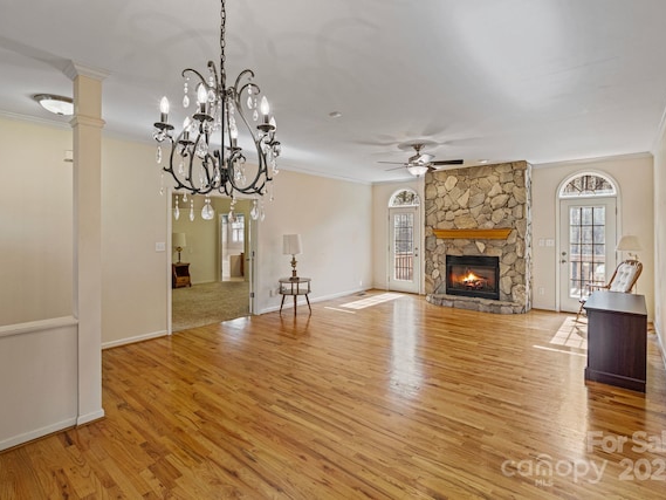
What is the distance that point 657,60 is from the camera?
8.55 feet

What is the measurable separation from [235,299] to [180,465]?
18.4ft

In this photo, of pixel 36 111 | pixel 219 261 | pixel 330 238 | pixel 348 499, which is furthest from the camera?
pixel 219 261

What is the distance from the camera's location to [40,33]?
229 centimetres

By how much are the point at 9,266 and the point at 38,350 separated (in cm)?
179

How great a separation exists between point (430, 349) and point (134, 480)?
3290mm

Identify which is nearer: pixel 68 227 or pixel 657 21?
pixel 657 21

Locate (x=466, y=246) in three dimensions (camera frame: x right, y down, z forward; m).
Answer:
(2.61, -0.07, 7.01)

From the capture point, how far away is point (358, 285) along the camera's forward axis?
848 centimetres

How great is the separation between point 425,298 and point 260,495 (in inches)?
245

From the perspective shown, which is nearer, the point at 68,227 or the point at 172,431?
the point at 172,431

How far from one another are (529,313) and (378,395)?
442 cm

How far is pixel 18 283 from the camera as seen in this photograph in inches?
150

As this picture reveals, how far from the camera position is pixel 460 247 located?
23.2 ft

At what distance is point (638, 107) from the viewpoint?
3.56 metres

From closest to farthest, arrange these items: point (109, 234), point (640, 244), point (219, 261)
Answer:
1. point (109, 234)
2. point (640, 244)
3. point (219, 261)

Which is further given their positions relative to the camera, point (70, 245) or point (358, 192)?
point (358, 192)

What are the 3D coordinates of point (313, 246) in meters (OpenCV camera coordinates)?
(-0.40, -0.07, 7.24)

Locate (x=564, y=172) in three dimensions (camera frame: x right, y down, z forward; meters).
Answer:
(4.03, -1.34, 6.22)

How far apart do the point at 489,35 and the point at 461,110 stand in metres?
1.38

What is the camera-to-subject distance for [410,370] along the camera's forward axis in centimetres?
372

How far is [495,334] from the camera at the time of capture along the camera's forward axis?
505cm

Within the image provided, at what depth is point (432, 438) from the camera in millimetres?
2500
